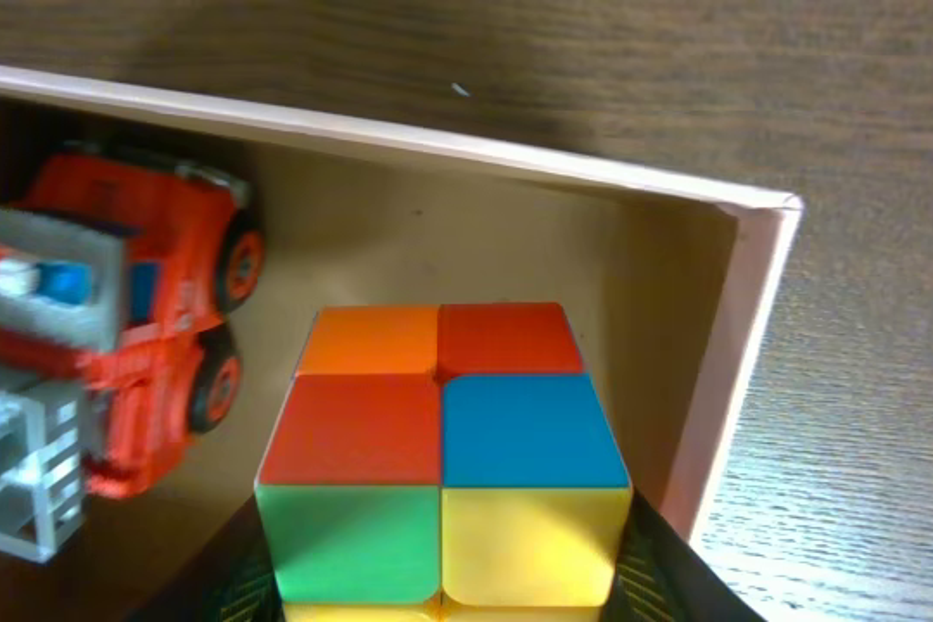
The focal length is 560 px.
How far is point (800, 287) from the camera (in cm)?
18.3
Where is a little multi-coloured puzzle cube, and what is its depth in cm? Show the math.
Location: (444, 482)
Opposite edges: (263, 463), (622, 463)
Size in the image = 622 - 263 = 359 px
Actual size ≈ 4.8 cm
Depth = focal length * actual size / size in the image = 560 * 4.8 / 359 = 7.5 cm
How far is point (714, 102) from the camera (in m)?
0.175
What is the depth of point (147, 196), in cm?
15.1
